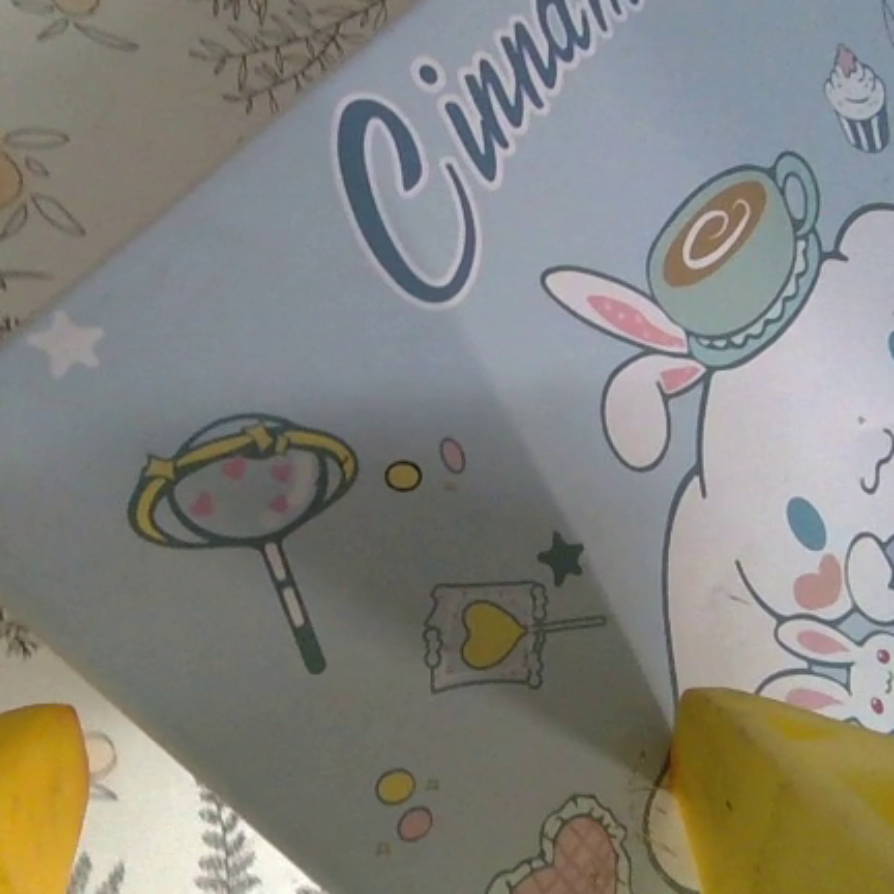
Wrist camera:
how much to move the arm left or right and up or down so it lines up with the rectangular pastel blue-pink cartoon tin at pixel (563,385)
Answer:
That's 21 mm to the right and 37 mm up.
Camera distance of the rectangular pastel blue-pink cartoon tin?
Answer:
About 92 mm.
